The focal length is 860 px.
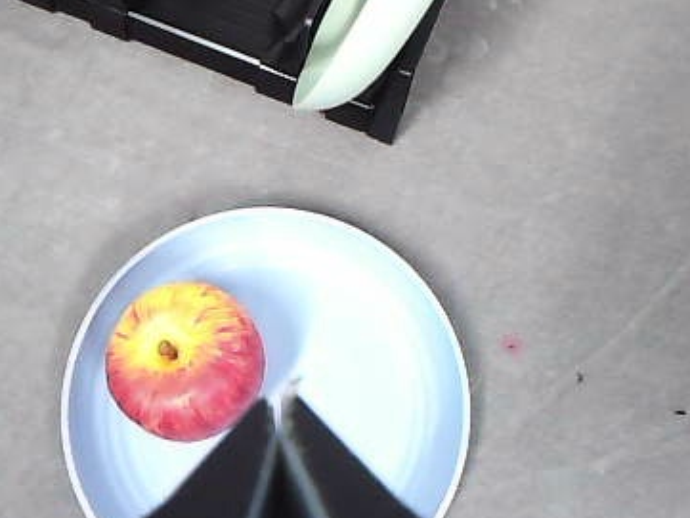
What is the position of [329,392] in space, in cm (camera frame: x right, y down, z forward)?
(-0.8, 6.9, 44.7)

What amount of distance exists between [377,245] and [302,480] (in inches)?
13.64

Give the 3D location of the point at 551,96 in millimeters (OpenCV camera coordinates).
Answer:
(117, -93, 503)

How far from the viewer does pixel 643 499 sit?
0.444 m

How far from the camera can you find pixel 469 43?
509 millimetres

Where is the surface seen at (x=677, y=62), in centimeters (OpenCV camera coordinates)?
(19.1, -11.4, 51.4)

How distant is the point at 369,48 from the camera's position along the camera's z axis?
34.6 cm

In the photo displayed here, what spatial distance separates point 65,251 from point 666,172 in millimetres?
333

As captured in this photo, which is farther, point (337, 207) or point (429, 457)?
point (337, 207)

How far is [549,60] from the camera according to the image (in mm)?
509

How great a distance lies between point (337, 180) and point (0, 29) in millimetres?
215

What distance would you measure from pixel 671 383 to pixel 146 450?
0.895 ft

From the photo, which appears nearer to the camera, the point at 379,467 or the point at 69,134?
the point at 379,467

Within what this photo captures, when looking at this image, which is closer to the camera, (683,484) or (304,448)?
(304,448)

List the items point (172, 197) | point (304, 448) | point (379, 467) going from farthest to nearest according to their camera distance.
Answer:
point (172, 197)
point (379, 467)
point (304, 448)

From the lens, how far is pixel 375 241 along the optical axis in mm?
445

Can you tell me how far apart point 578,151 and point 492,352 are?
12.6 centimetres

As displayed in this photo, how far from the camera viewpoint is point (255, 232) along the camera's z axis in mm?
453

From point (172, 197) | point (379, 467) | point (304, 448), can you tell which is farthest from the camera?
point (172, 197)

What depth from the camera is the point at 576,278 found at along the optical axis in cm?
47.4

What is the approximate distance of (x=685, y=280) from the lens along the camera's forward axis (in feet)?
1.569

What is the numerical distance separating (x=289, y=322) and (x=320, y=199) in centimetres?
7.2

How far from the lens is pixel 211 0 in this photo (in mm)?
494
